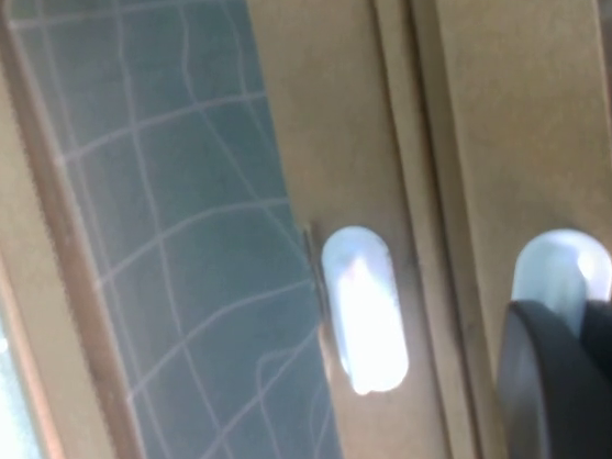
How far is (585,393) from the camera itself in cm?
7.3

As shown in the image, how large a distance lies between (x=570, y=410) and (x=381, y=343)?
64 mm

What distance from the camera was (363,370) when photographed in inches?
5.18

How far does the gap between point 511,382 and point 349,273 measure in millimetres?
34

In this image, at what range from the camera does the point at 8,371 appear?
203 mm

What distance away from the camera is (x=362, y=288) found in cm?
12.5

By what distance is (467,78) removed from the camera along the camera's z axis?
11.0cm

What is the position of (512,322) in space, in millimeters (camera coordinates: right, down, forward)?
(35, 16, 113)

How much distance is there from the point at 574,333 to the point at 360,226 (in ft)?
0.136

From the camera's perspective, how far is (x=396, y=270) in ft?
0.414

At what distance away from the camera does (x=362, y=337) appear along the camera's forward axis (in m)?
0.129

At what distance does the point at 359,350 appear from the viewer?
0.427ft

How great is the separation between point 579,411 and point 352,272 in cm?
6.2

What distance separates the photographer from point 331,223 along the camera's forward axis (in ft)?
0.417

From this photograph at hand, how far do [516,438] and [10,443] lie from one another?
0.160 m

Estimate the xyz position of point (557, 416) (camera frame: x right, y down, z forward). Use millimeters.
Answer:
(24, 18, 64)

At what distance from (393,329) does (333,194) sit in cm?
2.9

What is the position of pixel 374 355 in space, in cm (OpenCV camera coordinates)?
(1.3, 2.5, 13.0)
